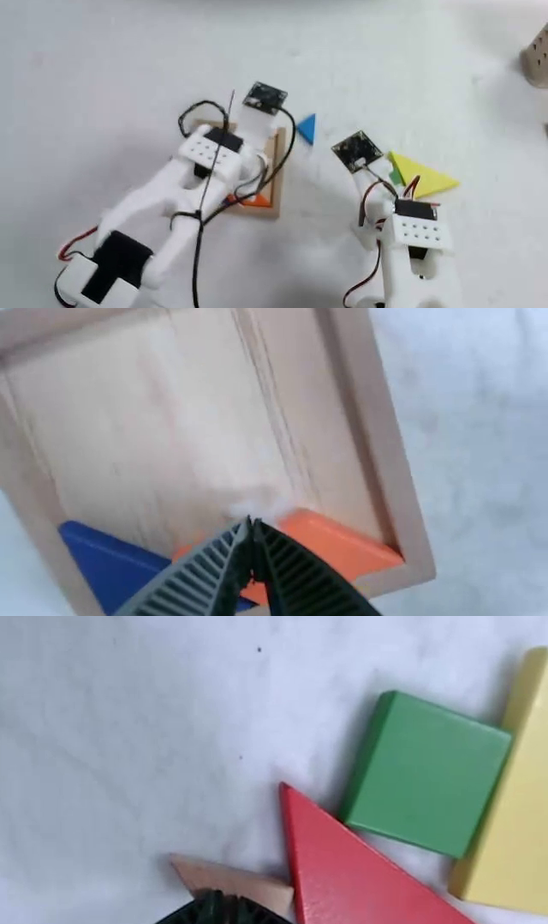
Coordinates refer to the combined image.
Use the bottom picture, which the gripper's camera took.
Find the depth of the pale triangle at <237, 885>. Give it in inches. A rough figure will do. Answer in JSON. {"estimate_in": 5}
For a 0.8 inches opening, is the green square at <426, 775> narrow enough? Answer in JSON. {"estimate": false}
